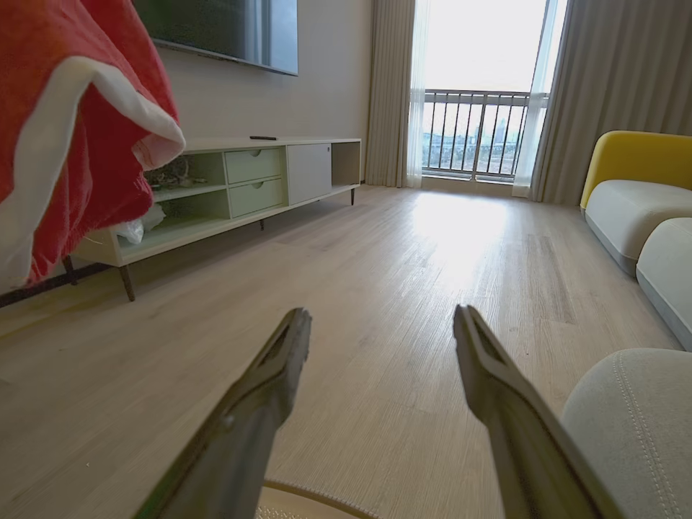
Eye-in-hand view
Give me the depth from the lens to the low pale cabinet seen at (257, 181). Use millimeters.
Around 1720 millimeters
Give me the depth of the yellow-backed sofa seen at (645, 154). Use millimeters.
Around 2066 millimeters
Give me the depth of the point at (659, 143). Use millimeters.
Around 2011 millimeters
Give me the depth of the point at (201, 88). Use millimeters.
Around 1775 millimeters
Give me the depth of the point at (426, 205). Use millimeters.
Around 2819 millimeters
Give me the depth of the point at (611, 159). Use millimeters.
Around 2187 millimeters
